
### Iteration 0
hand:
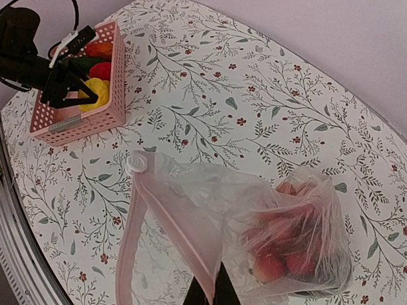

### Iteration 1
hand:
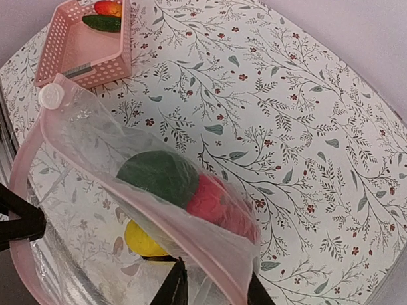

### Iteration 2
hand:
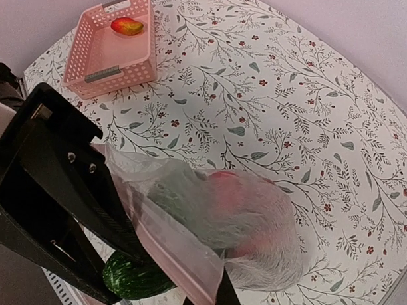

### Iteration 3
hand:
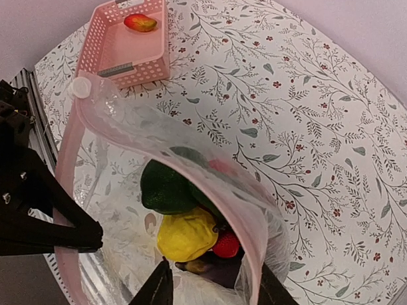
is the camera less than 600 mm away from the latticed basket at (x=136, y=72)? yep
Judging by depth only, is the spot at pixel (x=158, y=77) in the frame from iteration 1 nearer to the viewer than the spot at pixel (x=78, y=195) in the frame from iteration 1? nope
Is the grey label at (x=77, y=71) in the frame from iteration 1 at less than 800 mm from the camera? yep
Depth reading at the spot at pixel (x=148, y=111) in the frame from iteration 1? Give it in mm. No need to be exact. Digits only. 415
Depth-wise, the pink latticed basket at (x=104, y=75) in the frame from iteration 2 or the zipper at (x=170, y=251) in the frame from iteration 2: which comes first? zipper
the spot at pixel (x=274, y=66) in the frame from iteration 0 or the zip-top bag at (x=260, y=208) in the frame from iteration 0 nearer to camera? zip-top bag at (x=260, y=208) in the frame from iteration 0
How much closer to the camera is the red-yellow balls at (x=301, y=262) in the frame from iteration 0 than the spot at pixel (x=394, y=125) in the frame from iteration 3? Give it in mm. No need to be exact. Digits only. 82
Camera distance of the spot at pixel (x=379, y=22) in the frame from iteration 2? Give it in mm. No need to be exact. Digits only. 320
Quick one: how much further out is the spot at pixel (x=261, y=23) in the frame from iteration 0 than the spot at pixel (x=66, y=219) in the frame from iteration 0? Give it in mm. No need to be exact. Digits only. 116
